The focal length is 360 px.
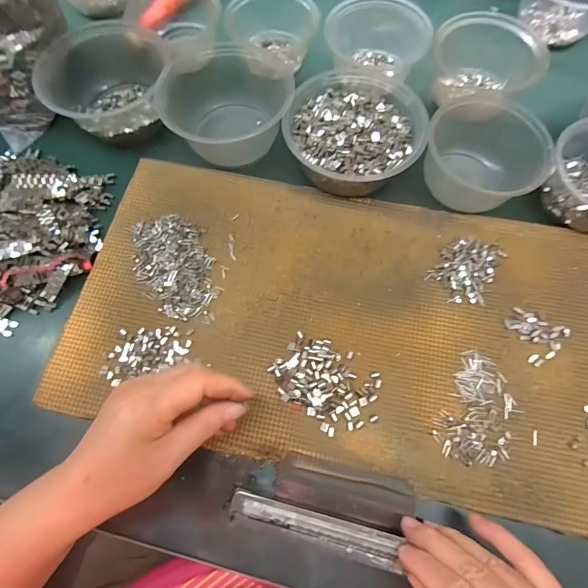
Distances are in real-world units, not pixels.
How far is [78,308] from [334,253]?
0.247 m

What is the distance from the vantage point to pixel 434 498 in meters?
0.279

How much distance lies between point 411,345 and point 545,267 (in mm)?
154

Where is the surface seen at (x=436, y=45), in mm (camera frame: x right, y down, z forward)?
(151, -263, 381)

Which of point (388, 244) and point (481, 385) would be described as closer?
point (481, 385)

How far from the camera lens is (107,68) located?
0.411 m

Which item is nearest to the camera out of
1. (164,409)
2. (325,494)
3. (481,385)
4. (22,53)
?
(164,409)

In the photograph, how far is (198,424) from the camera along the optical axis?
0.806ft

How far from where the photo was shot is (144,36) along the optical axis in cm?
41.9

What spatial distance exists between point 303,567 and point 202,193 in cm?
34.3

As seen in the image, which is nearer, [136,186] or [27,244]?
[27,244]

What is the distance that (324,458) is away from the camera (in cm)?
28.9

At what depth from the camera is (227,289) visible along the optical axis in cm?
34.2

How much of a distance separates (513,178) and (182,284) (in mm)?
356

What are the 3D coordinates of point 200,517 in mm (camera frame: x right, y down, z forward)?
(-75, 178, 287)

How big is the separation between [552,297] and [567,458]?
0.137 meters

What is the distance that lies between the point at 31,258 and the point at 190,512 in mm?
268

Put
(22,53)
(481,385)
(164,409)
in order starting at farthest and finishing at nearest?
(22,53) → (481,385) → (164,409)

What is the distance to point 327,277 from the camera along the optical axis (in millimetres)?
343

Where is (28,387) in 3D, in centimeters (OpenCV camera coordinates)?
(-23.3, 8.2, 31.5)

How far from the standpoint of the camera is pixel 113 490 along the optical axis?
0.221 metres

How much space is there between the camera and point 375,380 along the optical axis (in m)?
0.309
